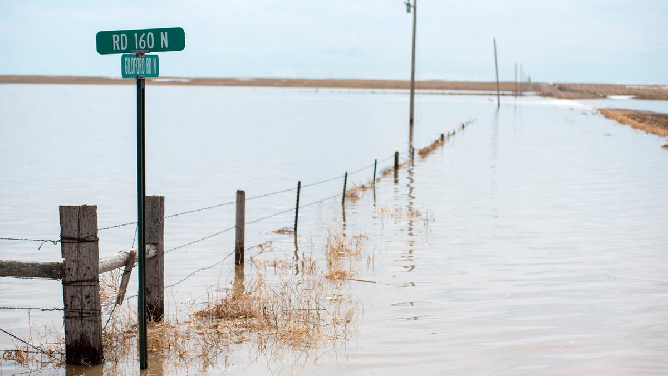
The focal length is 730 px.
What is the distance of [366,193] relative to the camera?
20.8 metres

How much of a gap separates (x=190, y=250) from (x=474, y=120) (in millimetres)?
56448

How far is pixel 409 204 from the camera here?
18484 millimetres

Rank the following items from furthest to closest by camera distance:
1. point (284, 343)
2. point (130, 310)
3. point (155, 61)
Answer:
point (130, 310)
point (284, 343)
point (155, 61)

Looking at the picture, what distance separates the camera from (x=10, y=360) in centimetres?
740

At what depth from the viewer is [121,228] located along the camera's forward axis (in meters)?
16.1

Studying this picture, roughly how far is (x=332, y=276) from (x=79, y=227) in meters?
4.65

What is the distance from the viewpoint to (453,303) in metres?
9.22

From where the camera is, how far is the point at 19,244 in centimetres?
1439

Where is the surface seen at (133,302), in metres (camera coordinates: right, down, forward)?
(-2.72, 1.55, 9.82)

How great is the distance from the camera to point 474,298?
9445 mm

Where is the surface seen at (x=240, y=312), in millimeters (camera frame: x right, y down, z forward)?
(-1084, 1441, 8383)

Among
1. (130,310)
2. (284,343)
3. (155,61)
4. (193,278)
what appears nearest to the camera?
(155,61)

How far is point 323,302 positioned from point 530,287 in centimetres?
288

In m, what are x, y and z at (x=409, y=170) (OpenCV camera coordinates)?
(2.85, -0.67, 27.16)

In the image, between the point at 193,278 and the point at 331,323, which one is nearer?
the point at 331,323

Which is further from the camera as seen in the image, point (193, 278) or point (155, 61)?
point (193, 278)

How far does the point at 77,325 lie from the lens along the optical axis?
6.76 meters

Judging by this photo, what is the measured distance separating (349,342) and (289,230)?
25.6 ft

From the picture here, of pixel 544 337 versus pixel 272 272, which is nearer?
pixel 544 337

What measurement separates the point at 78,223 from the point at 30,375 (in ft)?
5.38

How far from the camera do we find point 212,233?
15812 mm

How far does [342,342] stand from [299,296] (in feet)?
4.96
